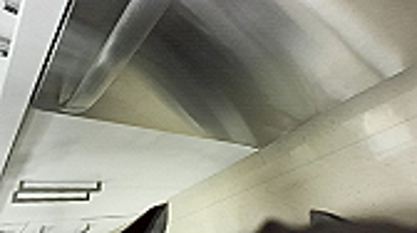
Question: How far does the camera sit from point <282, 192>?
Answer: About 846 mm

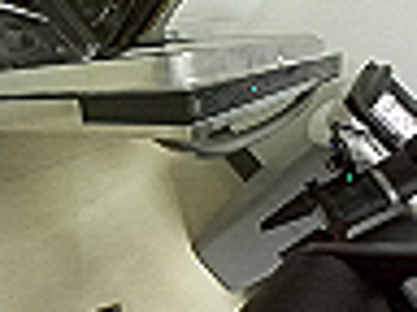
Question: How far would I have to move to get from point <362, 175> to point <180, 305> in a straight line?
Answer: About 728 mm

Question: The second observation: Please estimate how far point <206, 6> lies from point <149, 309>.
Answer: About 884 mm

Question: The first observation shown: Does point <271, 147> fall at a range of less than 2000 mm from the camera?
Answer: Yes

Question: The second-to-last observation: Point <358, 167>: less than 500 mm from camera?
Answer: No

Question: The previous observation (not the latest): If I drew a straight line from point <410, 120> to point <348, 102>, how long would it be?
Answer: About 166 mm

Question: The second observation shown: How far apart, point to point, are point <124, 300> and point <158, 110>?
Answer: About 759 mm

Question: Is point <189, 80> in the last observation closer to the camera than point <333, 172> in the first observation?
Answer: Yes

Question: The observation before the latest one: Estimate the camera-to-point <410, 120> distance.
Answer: About 636 mm

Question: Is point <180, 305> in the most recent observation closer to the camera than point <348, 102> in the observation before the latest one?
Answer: No

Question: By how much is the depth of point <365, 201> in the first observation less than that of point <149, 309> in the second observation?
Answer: 356 mm

